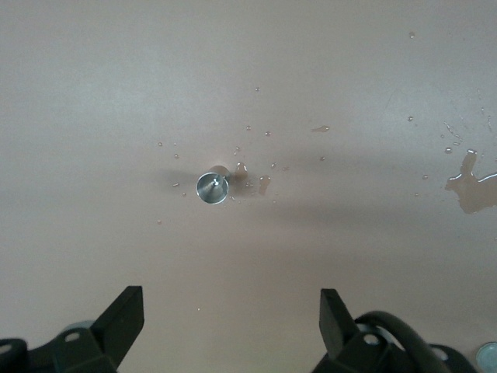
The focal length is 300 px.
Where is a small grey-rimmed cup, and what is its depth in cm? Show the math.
Location: (210, 188)
Edges: (197, 181), (227, 186)
Span in pixels = sqrt((227 - 197)**2 + (186 - 181)**2) = 30 px
Physical span ~ 4.7 cm
Distance from the camera = focal length * physical span / span in pixels = 300 * 4.7 / 30 = 47.0 cm
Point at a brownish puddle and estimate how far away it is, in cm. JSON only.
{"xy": [470, 186], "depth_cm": 57.7}
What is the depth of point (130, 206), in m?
0.573
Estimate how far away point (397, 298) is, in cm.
62.3
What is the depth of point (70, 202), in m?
0.569
